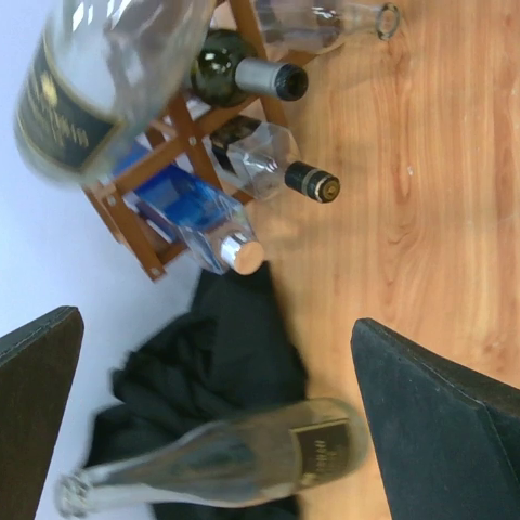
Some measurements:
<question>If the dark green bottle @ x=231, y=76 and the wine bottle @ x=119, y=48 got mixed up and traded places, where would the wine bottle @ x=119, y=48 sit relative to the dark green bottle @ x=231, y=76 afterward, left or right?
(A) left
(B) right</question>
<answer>B</answer>
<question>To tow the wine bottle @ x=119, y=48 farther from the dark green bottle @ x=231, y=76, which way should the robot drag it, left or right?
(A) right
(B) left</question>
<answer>B</answer>
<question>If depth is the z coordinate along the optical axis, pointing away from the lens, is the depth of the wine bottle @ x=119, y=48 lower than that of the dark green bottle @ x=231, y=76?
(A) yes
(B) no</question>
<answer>A</answer>
